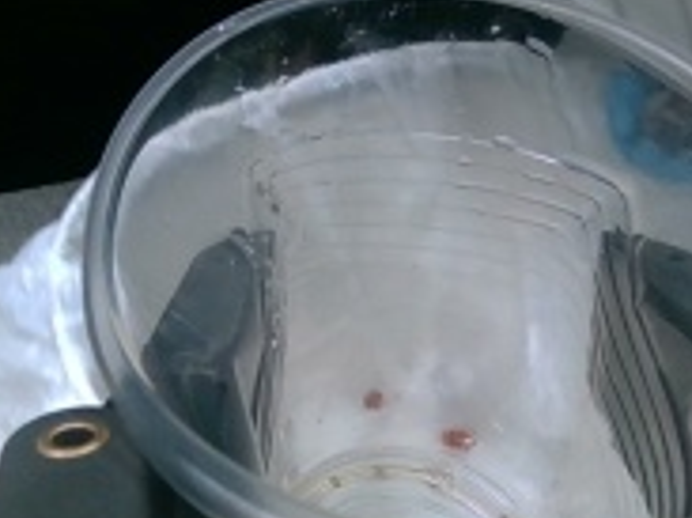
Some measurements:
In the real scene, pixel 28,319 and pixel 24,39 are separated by 1000 millimetres, point to point.
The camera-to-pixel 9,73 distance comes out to 1137 millimetres.
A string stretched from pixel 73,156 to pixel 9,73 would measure 169 millimetres.
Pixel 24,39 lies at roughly 1105 millimetres from the camera.
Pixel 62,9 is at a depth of 1088 millimetres.
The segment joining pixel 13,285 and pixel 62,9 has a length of 968 millimetres.
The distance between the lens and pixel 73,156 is 1265 millimetres.
